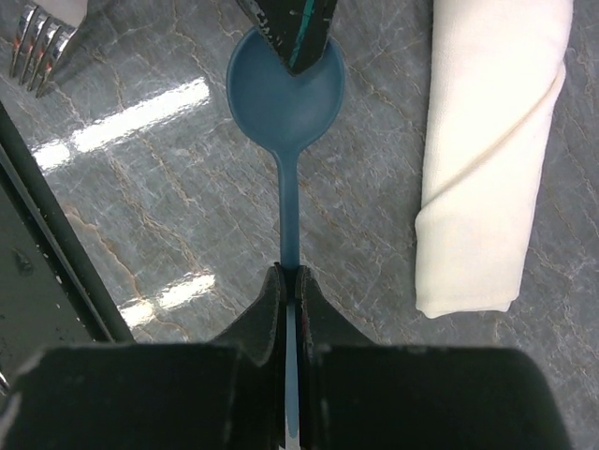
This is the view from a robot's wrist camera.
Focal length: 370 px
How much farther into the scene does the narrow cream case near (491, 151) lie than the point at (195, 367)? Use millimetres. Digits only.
205

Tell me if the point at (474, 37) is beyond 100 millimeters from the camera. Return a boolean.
True

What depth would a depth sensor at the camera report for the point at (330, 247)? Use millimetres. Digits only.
264

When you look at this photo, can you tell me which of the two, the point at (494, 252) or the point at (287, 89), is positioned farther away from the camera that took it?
point at (494, 252)

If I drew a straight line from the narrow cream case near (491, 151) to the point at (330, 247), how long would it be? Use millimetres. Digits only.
125

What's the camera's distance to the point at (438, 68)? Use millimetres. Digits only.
241

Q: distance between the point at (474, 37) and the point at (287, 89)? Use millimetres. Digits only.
172

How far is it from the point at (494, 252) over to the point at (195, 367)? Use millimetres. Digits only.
260

